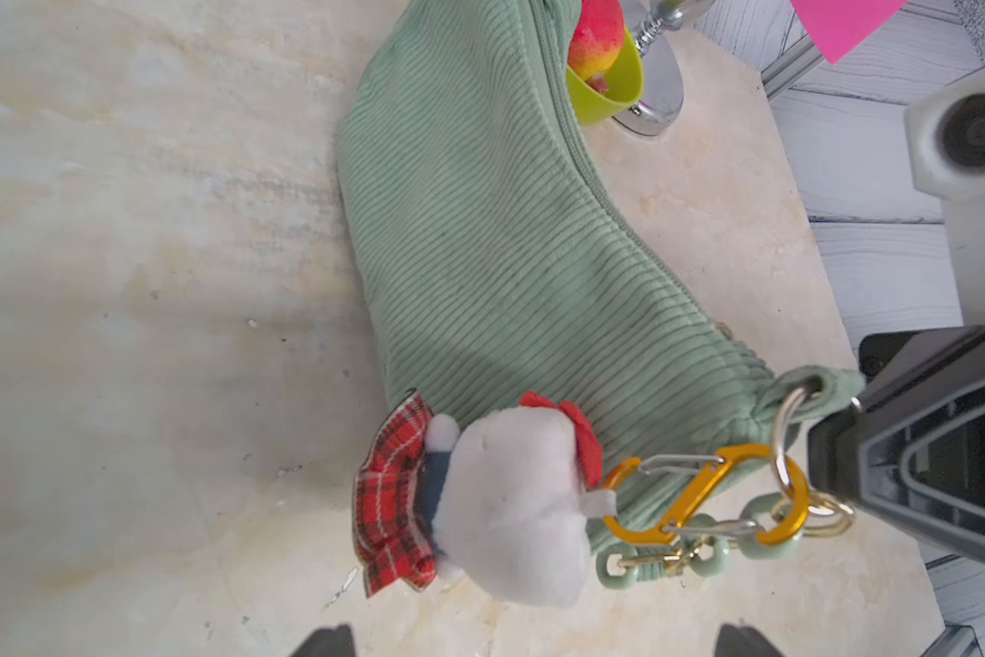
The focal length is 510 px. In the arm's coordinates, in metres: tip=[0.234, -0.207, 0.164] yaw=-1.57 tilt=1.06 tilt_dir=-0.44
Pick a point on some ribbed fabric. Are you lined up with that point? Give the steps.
Ribbed fabric: at (520, 294)
Going straight down, the gripper lands at: (291, 622)
Gap right in the picture ~ 0.030 m
Gap up in the picture ~ 0.098 m
Picture right, in the arm's axes = (cos(yaw), sin(yaw)) = (cos(-1.57), sin(-1.57)) = (0.001, -1.000)
Picture up, in the arm's axes = (-sin(yaw), cos(yaw)) = (1.000, 0.001)
Move = gap right * picture right + gap up * picture up = 0.030 * (0.001, -1.000) + 0.098 * (1.000, 0.001) = (0.098, -0.030) m
Target = tip + move = (0.234, -0.207) + (0.098, -0.030) = (0.332, -0.237) m
Distance to move = sqrt(0.098**2 + (-0.030)**2) = 0.102 m
Lined up (within 0.02 m)? 0.102 >= 0.02, so no
